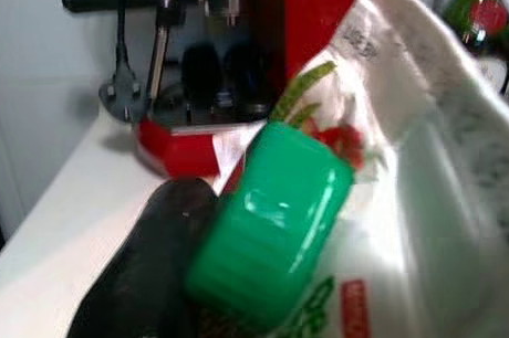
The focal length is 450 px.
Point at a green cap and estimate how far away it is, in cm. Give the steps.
Position in the image: (270, 221)
Edge pixels: (222, 205), (320, 253)
Span in the image = √((320 − 222)² + (253 − 205)²) = 109 px
Actual span ≈ 1.7 cm
Distance from the camera = focal length × actual span ÷ span in the image = 450 × 1.7 ÷ 109 = 7.0 cm
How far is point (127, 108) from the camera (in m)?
0.394
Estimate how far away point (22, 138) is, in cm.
58.4
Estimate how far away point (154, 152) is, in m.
0.380
